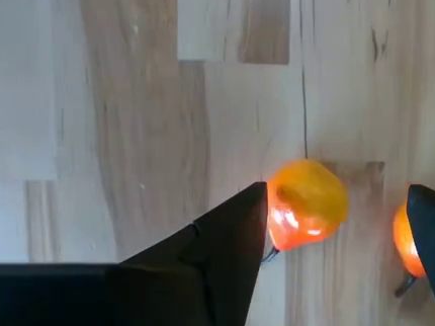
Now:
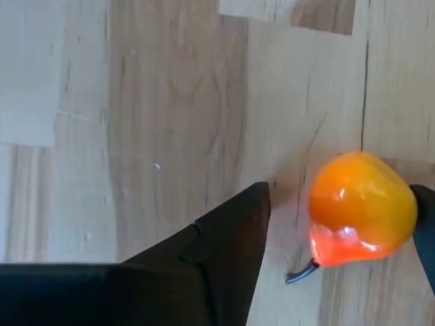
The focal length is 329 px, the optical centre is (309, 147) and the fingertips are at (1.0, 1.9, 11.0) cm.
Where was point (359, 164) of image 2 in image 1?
[303, 170]
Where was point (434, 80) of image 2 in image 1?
[361, 94]
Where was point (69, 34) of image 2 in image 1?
[59, 88]
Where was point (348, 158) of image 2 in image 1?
[295, 166]
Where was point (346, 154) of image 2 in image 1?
[293, 162]
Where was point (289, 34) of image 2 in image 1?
[238, 70]
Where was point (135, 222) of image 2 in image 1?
[129, 232]
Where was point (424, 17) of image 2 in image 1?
[348, 43]
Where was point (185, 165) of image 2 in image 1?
[165, 184]
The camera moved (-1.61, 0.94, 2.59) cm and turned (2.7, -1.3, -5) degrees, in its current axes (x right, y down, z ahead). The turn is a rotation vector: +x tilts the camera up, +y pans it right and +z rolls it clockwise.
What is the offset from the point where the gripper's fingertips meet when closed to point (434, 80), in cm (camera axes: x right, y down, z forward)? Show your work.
Match in image 1: (361, 94)
Lens distortion: small
Without the rotation = (361, 94) rotated by (-2.7, 1.3, 5) degrees = (372, 115)
Parallax in x = 372 − 434 = -62 px
Pixels from centre = 372 − 309 = 63 px
Depth = (focal length × move right − pixels from centre × move ahead) ÷ parallax = (329 × (-1.61) − 63 × 2.59) ÷ (-62) = (-529.69 − 163.17) ÷ (-62) = -692.86 ÷ (-62) = 11.2 cm
Right of the camera = (x − centre x) × depth ÷ focal length = (434 − 309) × 11.2 ÷ 329 = 4.3 cm
Down from the camera = (y − centre y) × depth ÷ focal length = (80 − 147) × 11.2 ÷ 329 = -2.3 cm
From the fingertips = (right, down, depth) − fingertips = (4.3, -2.3, 11.2) − (1.0, 1.9, 11.0) = (3.3, -4.2, 0.2) cm
If I closed now, would that point be between the fingertips? no
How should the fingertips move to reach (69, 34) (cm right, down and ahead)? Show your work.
Match in image 1: (59, 88)
Lens distortion: small
Without the rotation = (59, 88) rotated by (-2.7, 1.3, 5) degrees = (78, 84)
Parallax in y = 84 − 34 = 50 px
Pixels from centre = 84 − 147 = -63 px
Depth = (focal length × move down − pixels from centre × move ahead) ÷ parallax = (329 × 0.94 − (-63) × 2.59) ÷ 50 = (309.26 − (-163.17)) ÷ 50 = 472.43 ÷ 50 = 9.4 cm
Right of the camera = (x − centre x) × depth ÷ focal length = (69 − 309) × 9.4 ÷ 329 = -6.9 cm
Down from the camera = (y − centre y) × depth ÷ focal length = (34 − 147) × 9.4 ÷ 329 = -3.2 cm
From the fingertips = (right, down, depth) − fingertips = (-6.9, -3.2, 9.4) − (1.0, 1.9, 11.0) = (-7.9, -5.1, -1.6) cm
If I closed now, would that point be between the fingertips? no
